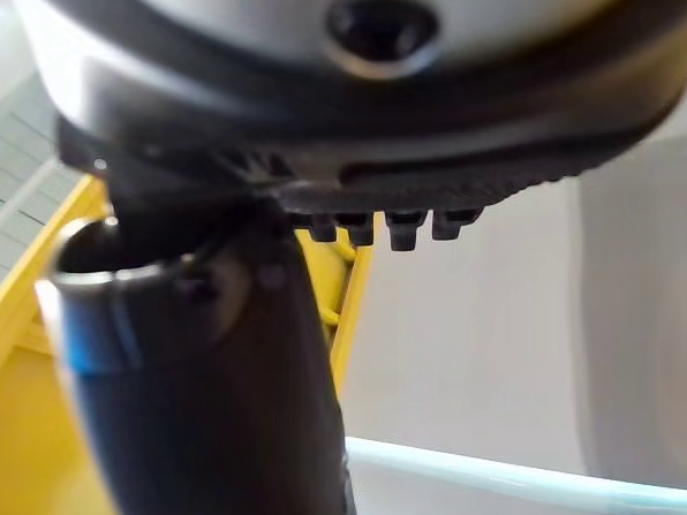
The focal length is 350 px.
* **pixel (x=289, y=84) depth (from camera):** 8.8cm
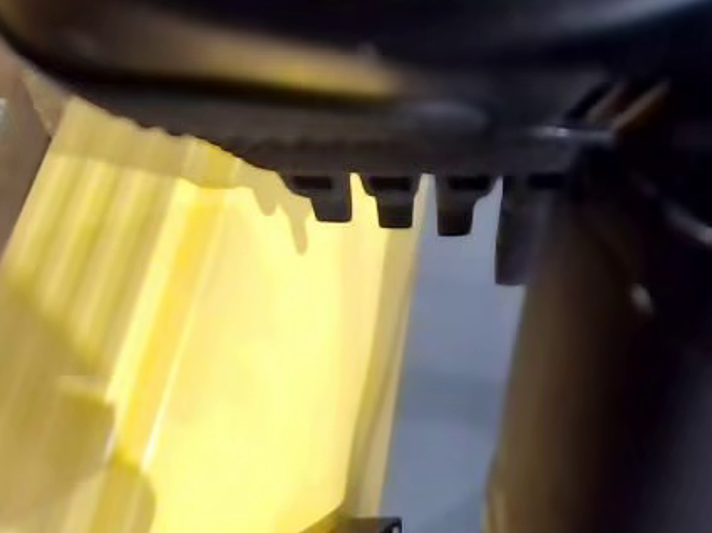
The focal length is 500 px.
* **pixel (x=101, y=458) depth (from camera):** 14.6cm
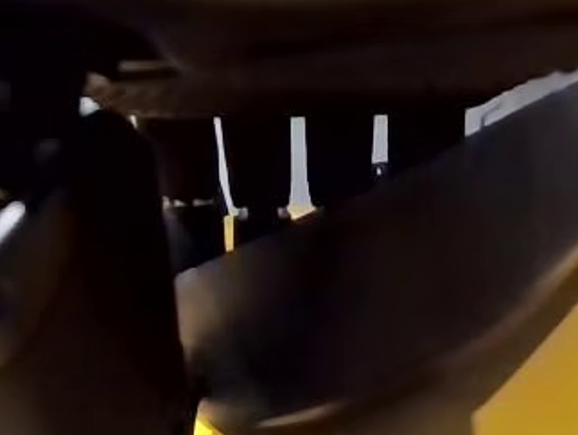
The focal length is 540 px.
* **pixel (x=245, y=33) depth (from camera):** 5.5cm
